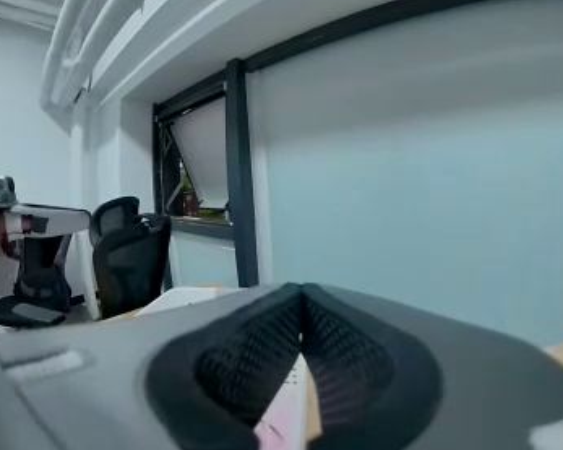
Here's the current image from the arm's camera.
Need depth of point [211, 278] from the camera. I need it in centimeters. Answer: 167.5 centimeters
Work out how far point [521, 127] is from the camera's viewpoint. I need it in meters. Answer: 0.563 meters
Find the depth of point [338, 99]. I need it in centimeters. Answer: 93.7 centimeters
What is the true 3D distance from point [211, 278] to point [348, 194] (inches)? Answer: 43.9 inches
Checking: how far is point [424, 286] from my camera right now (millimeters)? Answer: 899 millimeters
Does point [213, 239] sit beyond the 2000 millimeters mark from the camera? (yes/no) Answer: No
